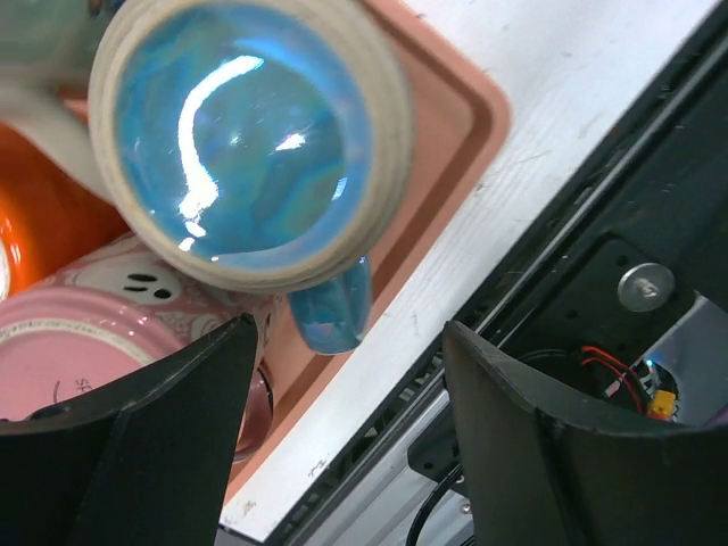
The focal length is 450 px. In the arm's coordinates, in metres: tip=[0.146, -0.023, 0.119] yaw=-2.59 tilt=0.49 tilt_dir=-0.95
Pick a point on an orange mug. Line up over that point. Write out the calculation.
Orange mug: pixel (54, 222)
Going straight down, the gripper lands at: (346, 328)
Error right in the image ≈ -0.113 m
Error up in the image ≈ 0.028 m
Image right, in the arm's axes = (cos(yaw), sin(yaw)) = (cos(-2.59), sin(-2.59)) = (-0.852, -0.524)
Image up, in the arm's axes = (-sin(yaw), cos(yaw)) = (0.524, -0.852)
Move = error right × image right + error up × image up = -0.113 × (-0.852, -0.524) + 0.028 × (0.524, -0.852) = (0.111, 0.035) m
New position = tip + move = (0.146, -0.023) + (0.111, 0.035) = (0.257, 0.012) m
Distance to move = √(0.111² + 0.035²) = 0.116 m
Lined up before moving (within 0.02 m)? 0.116 ≥ 0.02, so no
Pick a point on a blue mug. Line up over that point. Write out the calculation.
Blue mug: pixel (251, 122)
Going straight down, the gripper lands at: (346, 328)
Error right in the image ≈ -0.020 m
Error up in the image ≈ 0.066 m
Image right, in the arm's axes = (cos(yaw), sin(yaw)) = (cos(-2.59), sin(-2.59)) = (-0.852, -0.524)
Image up, in the arm's axes = (-sin(yaw), cos(yaw)) = (0.524, -0.852)
Move = error right × image right + error up × image up = -0.020 × (-0.852, -0.524) + 0.066 × (0.524, -0.852) = (0.052, -0.046) m
New position = tip + move = (0.146, -0.023) + (0.052, -0.046) = (0.198, -0.069) m
Distance to move = √(0.052² + (-0.046)²) = 0.069 m
Lined up before moving (within 0.02 m)? 0.069 ≥ 0.02, so no
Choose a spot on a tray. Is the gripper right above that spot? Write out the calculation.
Tray: pixel (463, 116)
Going straight down, the gripper lands at: (346, 328)
Error right in the image ≈ 0.048 m
Error up in the image ≈ 0.063 m
Image right, in the arm's axes = (cos(yaw), sin(yaw)) = (cos(-2.59), sin(-2.59)) = (-0.852, -0.524)
Image up, in the arm's axes = (-sin(yaw), cos(yaw)) = (0.524, -0.852)
Move = error right × image right + error up × image up = 0.048 × (-0.852, -0.524) + 0.063 × (0.524, -0.852) = (-0.008, -0.079) m
New position = tip + move = (0.146, -0.023) + (-0.008, -0.079) = (0.138, -0.102) m
Distance to move = √((-0.008)² + (-0.079)²) = 0.079 m
Lined up (within 0.02 m)? 0.079 ≥ 0.02, so no
